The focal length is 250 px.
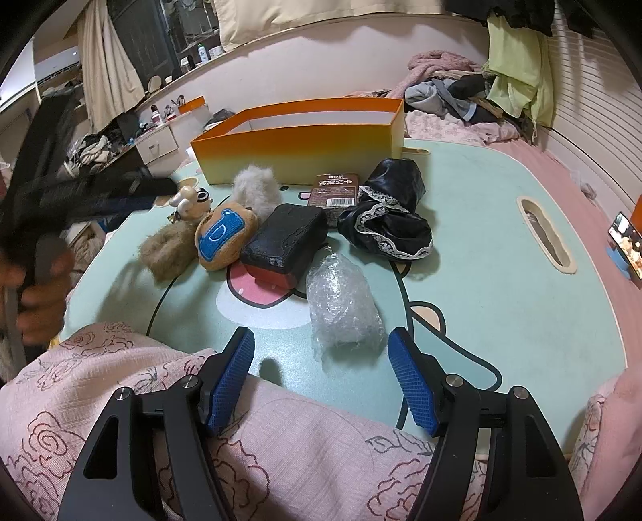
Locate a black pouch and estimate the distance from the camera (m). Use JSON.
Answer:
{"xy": [287, 242], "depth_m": 0.139}

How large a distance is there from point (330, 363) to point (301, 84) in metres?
1.389

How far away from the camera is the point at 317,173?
0.222 metres

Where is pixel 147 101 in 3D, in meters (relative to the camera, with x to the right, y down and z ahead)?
(-1.116, -1.131, 1.040)

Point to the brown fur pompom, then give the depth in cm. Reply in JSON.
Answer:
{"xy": [167, 250], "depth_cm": 16.6}

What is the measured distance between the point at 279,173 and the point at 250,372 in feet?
0.642

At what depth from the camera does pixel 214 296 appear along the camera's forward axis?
15.3 centimetres

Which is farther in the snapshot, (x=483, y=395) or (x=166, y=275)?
(x=166, y=275)

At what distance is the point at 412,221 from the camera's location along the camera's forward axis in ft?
0.440

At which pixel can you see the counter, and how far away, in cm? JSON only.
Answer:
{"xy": [502, 304], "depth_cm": 10.9}

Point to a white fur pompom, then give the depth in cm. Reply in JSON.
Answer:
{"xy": [257, 190], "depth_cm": 17.4}

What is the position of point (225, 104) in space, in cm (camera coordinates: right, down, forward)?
(-52.7, -96.5, 110.3)

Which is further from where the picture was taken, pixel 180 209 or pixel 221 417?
pixel 180 209

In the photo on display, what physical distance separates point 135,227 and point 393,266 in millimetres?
370

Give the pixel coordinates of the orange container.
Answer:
(305, 140)

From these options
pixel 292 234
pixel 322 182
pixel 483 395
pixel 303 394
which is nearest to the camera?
pixel 483 395

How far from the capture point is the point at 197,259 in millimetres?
185

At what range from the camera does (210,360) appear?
3.26 inches

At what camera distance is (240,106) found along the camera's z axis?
3.653 ft

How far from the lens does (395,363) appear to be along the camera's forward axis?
0.098 meters

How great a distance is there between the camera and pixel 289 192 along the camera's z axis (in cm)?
23.3

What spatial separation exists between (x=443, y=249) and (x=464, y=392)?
10.3cm

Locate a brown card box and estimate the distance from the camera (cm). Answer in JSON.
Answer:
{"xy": [336, 192], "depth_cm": 18.3}
